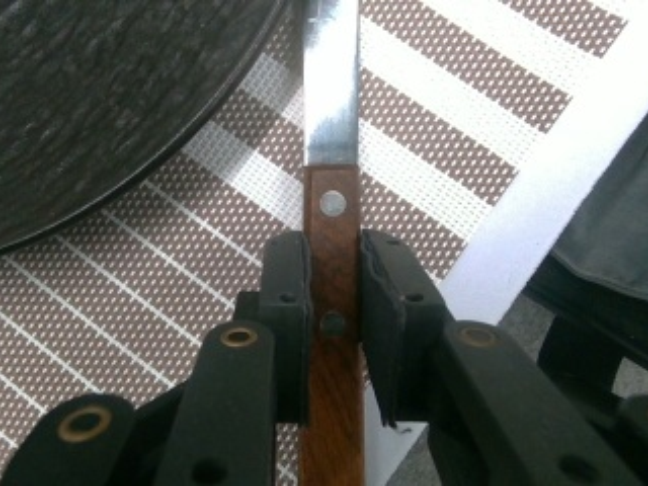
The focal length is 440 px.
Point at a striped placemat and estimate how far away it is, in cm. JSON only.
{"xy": [77, 316], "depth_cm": 11.5}
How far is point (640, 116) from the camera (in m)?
0.109
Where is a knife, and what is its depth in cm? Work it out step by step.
Location: (331, 438)
Opposite edges: (308, 241), (357, 241)
Span in pixels = 357 - 308 = 49 px
Actual span ≈ 1.0 cm
Depth = focal length × actual span / span in pixels = 440 × 1.0 / 49 = 9.0 cm
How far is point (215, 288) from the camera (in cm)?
11.4
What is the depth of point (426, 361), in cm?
7.3
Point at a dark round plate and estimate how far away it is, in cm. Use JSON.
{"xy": [31, 100], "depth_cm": 10.5}
